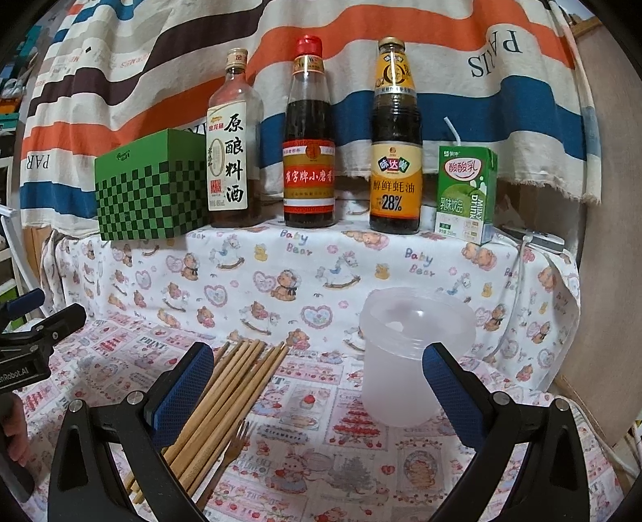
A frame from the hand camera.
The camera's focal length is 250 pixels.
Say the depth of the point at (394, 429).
176 mm.
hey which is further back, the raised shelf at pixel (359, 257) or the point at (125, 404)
The raised shelf at pixel (359, 257).
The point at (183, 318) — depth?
319 mm.
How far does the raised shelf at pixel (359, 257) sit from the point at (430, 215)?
132 mm.
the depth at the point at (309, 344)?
299 mm.
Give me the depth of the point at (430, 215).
309 mm.
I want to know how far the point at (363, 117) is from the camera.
264 mm.
